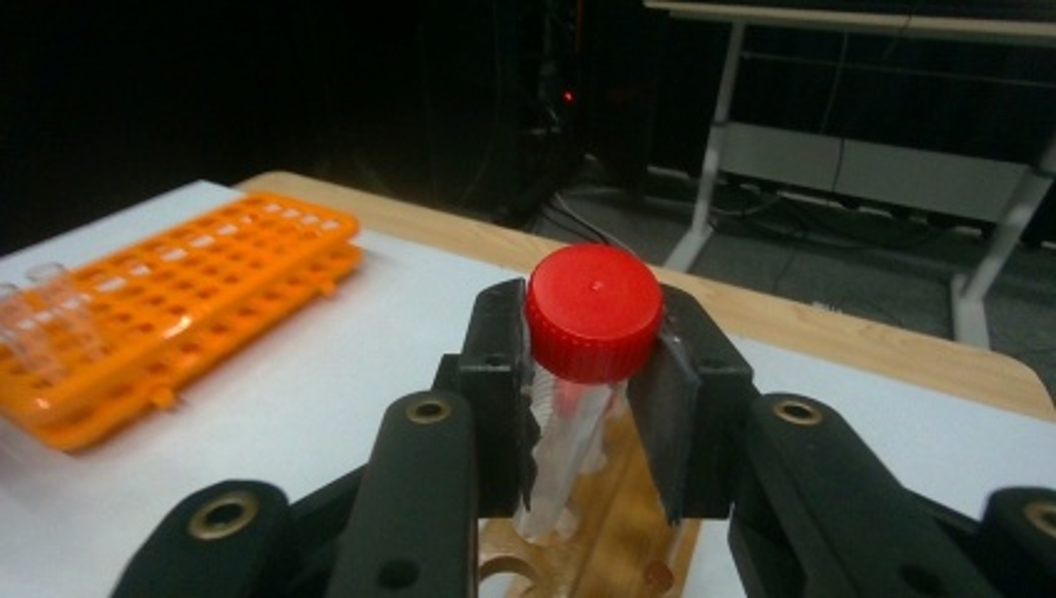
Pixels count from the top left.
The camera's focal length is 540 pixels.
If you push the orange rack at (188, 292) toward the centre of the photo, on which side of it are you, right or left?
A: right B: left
B
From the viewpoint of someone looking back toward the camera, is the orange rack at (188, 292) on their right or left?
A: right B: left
A
